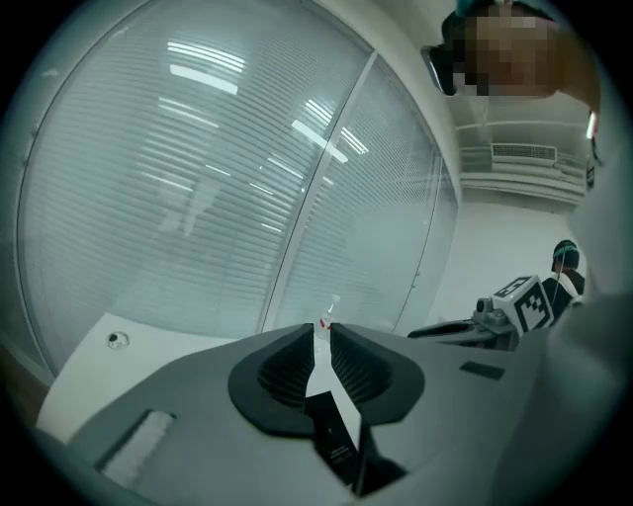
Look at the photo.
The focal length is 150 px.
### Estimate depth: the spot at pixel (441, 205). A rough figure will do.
124 centimetres

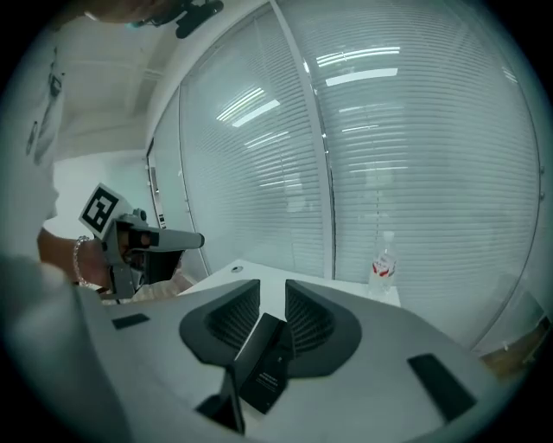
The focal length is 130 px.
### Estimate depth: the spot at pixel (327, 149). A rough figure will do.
40 centimetres

